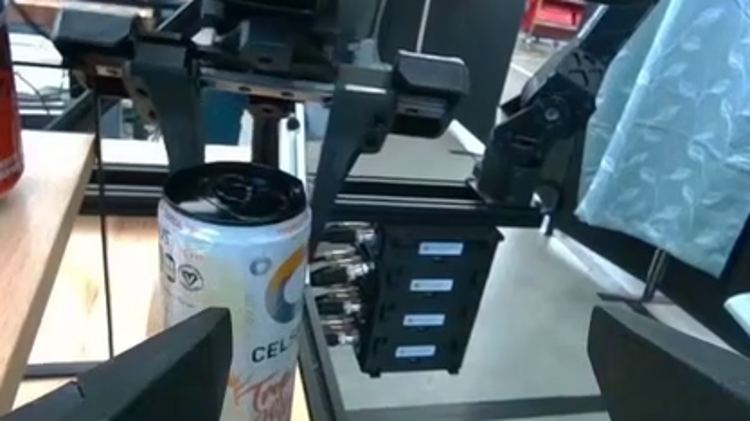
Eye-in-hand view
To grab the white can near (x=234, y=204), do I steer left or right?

Left

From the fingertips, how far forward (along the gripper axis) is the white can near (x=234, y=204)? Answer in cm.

10.6 cm

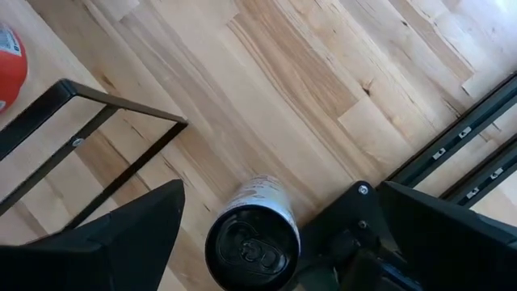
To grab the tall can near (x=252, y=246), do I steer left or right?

Left

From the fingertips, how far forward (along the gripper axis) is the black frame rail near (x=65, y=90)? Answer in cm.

3.2 cm

